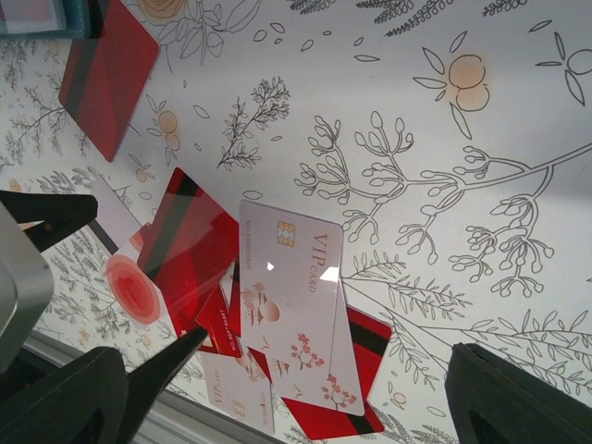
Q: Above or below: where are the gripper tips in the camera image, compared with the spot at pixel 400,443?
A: Above.
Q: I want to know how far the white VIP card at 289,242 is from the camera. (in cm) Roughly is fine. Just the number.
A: 19
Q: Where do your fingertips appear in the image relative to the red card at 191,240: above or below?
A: Below.
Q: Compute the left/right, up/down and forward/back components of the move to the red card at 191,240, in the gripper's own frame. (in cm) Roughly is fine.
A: left by 6, then down by 3, then forward by 12
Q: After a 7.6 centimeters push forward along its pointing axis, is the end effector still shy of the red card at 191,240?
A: Yep.
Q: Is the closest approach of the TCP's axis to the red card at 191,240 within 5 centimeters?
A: Nope.
